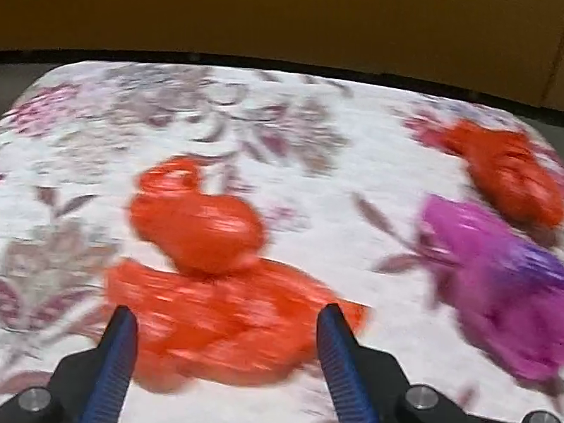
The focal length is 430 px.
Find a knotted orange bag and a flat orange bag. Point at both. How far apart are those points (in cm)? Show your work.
Knotted orange bag: at (196, 230), depth ≈ 20.4 cm
Flat orange bag: at (217, 322), depth ≈ 18.3 cm
Gap in the image plane ≈ 4.0 cm
Depth gap = 20.4 − 18.3 = 2.1 cm
Straight-line distance = √(gap in the image plane² + depth gap²) = √(4.0² + 2.1²) = 4.5 cm
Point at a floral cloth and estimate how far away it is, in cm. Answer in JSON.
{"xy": [62, 188], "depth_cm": 27.6}
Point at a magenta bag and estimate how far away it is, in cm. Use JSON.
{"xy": [507, 287], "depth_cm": 17.7}
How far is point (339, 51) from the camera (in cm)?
153.6
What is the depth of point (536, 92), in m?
1.504
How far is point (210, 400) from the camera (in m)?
0.174
